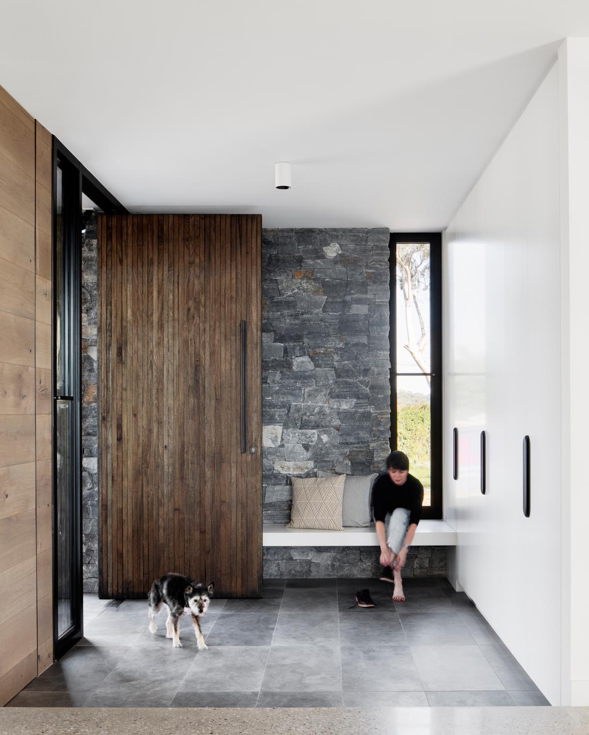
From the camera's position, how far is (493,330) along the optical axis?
3.68 metres

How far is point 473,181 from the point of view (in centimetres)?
419

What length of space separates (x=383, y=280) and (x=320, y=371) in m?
0.88

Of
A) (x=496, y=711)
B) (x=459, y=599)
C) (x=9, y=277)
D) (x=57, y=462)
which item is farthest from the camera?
(x=459, y=599)

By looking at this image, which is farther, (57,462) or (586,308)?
(57,462)

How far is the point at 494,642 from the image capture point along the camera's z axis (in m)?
3.75

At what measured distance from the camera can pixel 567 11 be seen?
7.66 feet

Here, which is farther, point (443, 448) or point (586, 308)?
point (443, 448)

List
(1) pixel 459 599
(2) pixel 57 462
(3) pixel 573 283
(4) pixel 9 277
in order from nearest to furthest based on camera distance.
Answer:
(3) pixel 573 283, (4) pixel 9 277, (2) pixel 57 462, (1) pixel 459 599

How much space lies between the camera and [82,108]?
3129 mm

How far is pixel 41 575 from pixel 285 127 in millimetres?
2499

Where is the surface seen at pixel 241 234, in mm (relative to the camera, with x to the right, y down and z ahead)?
(-378, -943, 4746)

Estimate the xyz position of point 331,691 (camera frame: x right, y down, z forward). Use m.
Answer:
(0.17, 1.48, 3.06)

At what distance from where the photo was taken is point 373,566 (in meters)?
5.16

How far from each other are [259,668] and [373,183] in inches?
114

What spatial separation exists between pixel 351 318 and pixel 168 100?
8.62 ft

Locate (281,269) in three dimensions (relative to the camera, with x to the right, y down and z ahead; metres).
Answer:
(-0.11, -0.78, 5.32)

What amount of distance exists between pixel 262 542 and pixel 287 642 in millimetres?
1026

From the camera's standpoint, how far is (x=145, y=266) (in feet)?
15.5

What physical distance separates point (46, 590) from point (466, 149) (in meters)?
3.15

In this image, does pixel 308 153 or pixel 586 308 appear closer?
pixel 586 308

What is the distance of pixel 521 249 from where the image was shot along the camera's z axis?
10.3ft

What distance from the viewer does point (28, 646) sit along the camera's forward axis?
3066 millimetres
